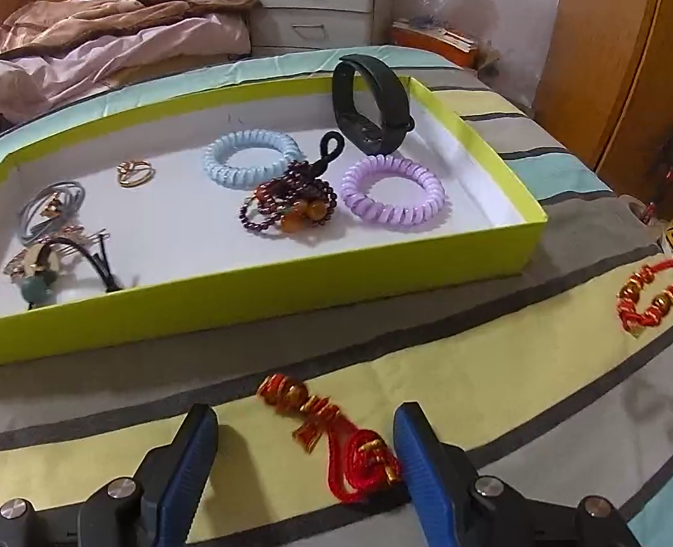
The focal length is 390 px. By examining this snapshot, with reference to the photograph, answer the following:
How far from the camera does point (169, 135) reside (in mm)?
220

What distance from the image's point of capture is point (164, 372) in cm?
12.8

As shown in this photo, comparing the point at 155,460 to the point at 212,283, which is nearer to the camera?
the point at 155,460

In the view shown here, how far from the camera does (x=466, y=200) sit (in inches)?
7.82

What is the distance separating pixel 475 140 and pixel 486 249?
74 mm

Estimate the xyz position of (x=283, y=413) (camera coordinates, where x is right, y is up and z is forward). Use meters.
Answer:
(-0.017, -0.046, 0.122)

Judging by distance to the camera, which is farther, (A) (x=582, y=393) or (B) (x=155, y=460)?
(A) (x=582, y=393)

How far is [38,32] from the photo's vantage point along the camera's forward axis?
1.023 m

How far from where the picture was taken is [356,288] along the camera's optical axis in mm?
143

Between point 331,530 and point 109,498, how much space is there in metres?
0.066

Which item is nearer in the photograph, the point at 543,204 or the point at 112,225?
the point at 112,225

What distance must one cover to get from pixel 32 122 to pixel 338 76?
0.966ft

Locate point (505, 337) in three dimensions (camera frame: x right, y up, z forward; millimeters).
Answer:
(69, -24, 145)

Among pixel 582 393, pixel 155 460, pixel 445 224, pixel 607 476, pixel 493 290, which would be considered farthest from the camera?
pixel 445 224

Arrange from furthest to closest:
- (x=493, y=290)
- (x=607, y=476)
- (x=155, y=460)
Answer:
(x=493, y=290), (x=607, y=476), (x=155, y=460)

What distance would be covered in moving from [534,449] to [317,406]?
0.261 ft

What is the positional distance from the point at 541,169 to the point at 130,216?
250 millimetres

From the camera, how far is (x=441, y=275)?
0.492 ft

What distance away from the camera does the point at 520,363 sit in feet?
0.452

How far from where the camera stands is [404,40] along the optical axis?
115.5 centimetres

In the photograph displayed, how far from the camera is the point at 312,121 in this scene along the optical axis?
24.0 centimetres

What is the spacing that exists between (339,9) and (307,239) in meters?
1.080

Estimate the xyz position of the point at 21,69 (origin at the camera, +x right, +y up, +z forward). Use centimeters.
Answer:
(-59.7, 42.6, 49.3)
